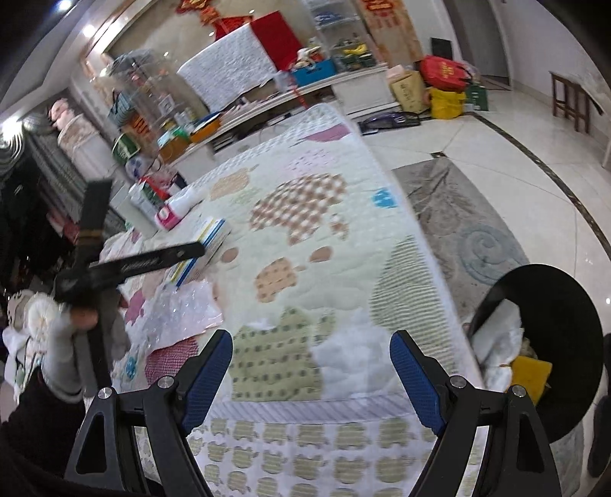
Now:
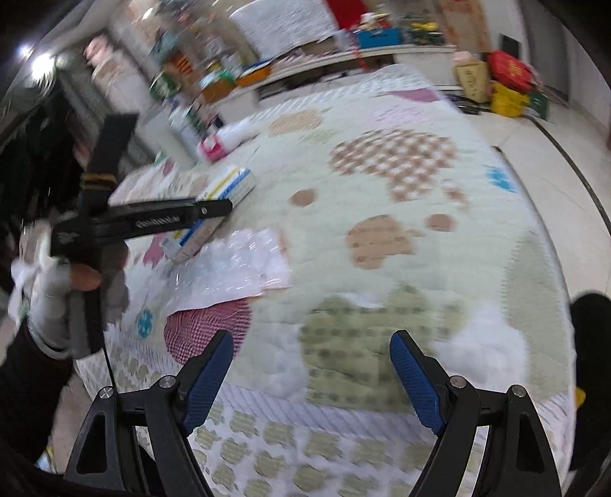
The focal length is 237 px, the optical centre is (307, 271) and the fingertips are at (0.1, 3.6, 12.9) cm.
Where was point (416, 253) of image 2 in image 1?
[301, 283]
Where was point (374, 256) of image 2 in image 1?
[272, 292]
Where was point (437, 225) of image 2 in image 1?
[319, 257]
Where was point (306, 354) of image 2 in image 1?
[231, 368]
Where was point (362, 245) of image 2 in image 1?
[265, 285]
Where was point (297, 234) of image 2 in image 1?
[224, 285]
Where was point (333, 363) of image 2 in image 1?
[245, 371]
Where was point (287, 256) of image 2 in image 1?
[218, 302]
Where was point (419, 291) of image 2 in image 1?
[302, 311]
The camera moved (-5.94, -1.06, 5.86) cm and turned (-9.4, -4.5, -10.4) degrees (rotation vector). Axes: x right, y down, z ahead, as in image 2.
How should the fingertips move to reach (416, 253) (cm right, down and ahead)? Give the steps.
In image 1: (301, 283)
Lens distortion: too large to triangulate
Depth ≈ 14.2 cm
Right of the camera ≈ 7.1 cm
Down from the camera ≈ -1.2 cm
Offset = (right, down, depth) - fingertips = (7.1, -1.2, 14.2) - (0.1, 3.6, 12.9) = (7.0, -4.8, 1.3) cm
If I closed now, would that point be between the fingertips? no
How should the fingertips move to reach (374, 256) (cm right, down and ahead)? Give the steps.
In image 1: (272, 292)
Lens distortion: small
With the camera's turn undone = (272, 292) rotated by (9.4, 4.5, 10.4) degrees = (291, 248)
Parallax in x = 291 - 374 = -83 px
Pixels from centre = 291 - 307 = -16 px
Depth = (focal length * move right - pixels from centre * move ahead) / parallax = (237 * (-5.94) - (-16) * 5.86) / (-83) = (-1407.78 - (-93.76)) / (-83) = -1314.02 / (-83) = 15.8 cm
Right of the camera ≈ 4.7 cm
Down from the camera ≈ -1.1 cm
Offset = (right, down, depth) - fingertips = (4.7, -1.1, 15.8) - (0.1, 3.6, 12.9) = (4.6, -4.7, 2.9) cm
If I closed now, would that point be between the fingertips? no
